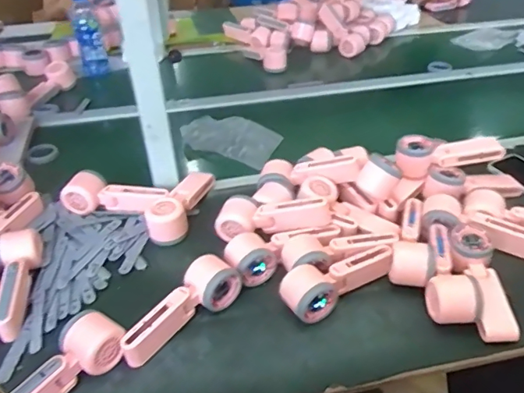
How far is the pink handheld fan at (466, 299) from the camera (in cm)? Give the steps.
Edge pixels: (425, 306), (510, 306)
Physical size ≈ 11.0 cm
Size in pixels = 510 − 425 = 85 px
Focal length ≈ 500 px
Depth = focal length × physical size / size in pixels = 500 × 11.0 / 85 = 64.7 cm
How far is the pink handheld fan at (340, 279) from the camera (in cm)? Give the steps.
Edge pixels: (293, 314), (390, 246)
Physical size ≈ 15.9 cm
Size in pixels = √((390 − 293)² + (314 − 246)²) = 118 px
Depth = focal length × physical size / size in pixels = 500 × 15.9 / 118 = 67.4 cm
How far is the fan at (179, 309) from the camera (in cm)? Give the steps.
Edge pixels: (129, 366), (229, 265)
Physical size ≈ 18.0 cm
Size in pixels = √((229 − 129)² + (366 − 265)²) = 142 px
Depth = focal length × physical size / size in pixels = 500 × 18.0 / 142 = 63.4 cm
